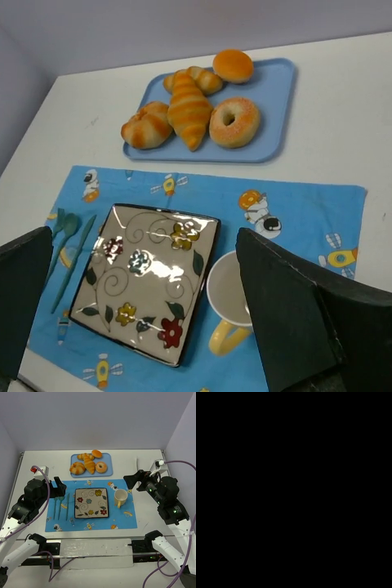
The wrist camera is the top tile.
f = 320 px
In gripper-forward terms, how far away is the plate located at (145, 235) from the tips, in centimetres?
21
